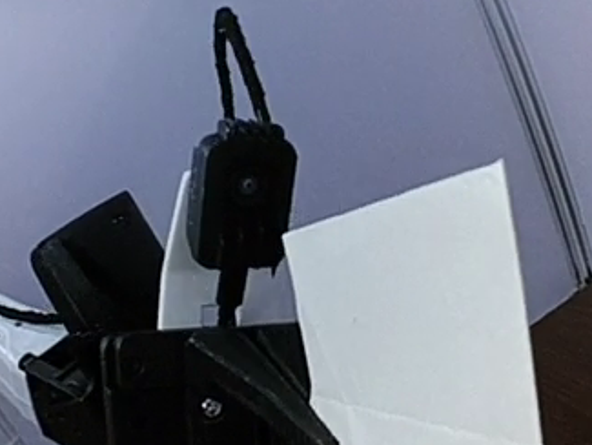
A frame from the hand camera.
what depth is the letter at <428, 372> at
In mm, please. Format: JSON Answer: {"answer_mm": 117}
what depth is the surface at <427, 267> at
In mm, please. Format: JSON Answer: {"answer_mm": 115}
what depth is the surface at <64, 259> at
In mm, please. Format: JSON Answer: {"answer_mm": 284}
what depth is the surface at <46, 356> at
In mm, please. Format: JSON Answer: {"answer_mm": 342}
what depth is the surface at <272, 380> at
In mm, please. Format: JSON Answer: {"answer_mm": 187}
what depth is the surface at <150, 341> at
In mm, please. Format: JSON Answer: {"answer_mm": 210}
